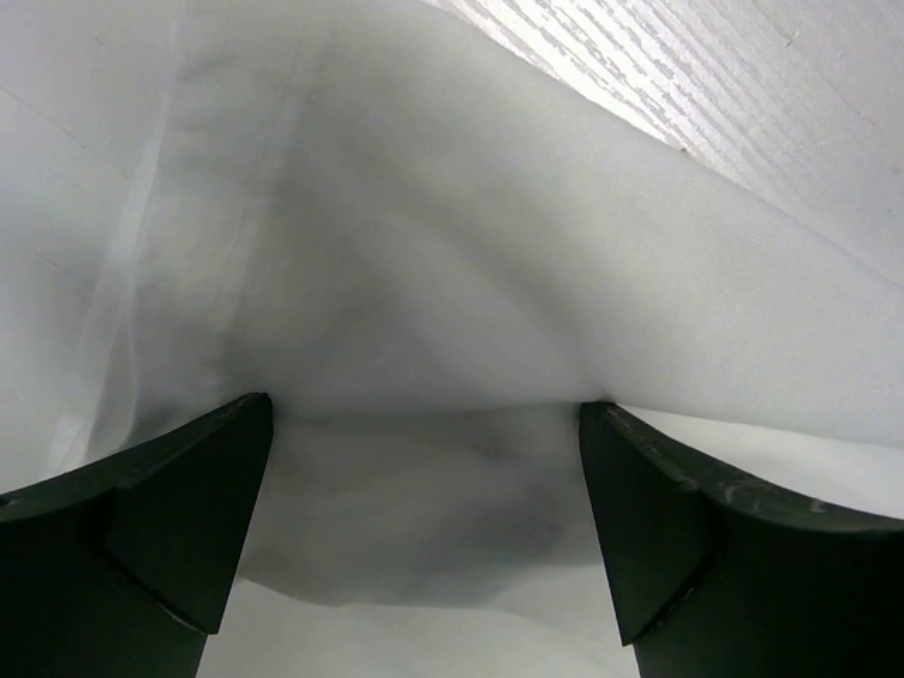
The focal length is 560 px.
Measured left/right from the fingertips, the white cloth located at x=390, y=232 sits 0.7 cm left.
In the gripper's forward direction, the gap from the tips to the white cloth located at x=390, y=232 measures 2.0 cm.
